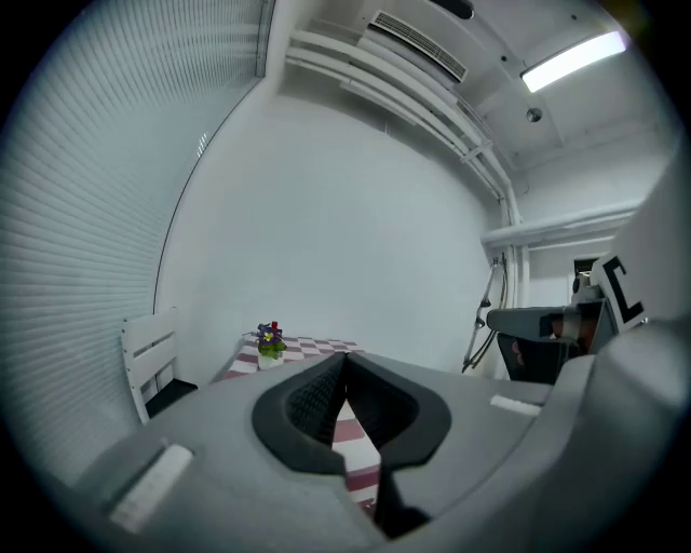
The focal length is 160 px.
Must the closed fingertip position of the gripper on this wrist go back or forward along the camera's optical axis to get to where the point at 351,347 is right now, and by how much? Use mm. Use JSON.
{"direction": "forward", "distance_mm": 748}

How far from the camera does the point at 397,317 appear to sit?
1149mm

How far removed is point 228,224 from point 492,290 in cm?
282.6

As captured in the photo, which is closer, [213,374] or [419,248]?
[213,374]

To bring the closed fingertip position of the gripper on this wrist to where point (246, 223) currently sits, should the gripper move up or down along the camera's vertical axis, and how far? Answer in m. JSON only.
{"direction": "up", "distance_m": 0.352}

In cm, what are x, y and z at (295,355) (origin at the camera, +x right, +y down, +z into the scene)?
(-20.3, 33.7, 62.3)

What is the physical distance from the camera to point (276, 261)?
0.89 metres

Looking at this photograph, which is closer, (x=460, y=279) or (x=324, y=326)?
(x=324, y=326)

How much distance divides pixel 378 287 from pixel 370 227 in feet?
1.39

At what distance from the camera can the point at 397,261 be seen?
116.6 centimetres

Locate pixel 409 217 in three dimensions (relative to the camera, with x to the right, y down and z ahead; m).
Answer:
(0.531, -0.466, 1.231)

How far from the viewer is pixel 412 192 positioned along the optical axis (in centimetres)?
126.5

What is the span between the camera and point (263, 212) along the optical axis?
867mm

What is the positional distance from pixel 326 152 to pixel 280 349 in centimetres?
124.2

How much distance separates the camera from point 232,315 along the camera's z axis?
79.1 centimetres

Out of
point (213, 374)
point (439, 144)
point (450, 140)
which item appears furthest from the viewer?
point (439, 144)

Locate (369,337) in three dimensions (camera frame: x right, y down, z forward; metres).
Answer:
(0.174, 0.426, 1.062)

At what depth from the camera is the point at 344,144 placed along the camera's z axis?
106.5cm

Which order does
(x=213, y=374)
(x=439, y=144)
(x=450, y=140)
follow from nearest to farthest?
(x=213, y=374), (x=450, y=140), (x=439, y=144)

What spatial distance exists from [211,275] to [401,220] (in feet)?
4.36

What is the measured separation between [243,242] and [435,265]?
144.8 centimetres

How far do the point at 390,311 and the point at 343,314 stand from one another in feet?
1.16

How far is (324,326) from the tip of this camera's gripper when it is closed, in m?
0.90

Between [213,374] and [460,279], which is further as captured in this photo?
[460,279]

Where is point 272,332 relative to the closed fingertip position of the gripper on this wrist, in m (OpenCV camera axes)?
(-0.230, 0.124, 0.358)

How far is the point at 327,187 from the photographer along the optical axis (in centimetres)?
100.6

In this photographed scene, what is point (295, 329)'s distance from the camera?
2.963ft
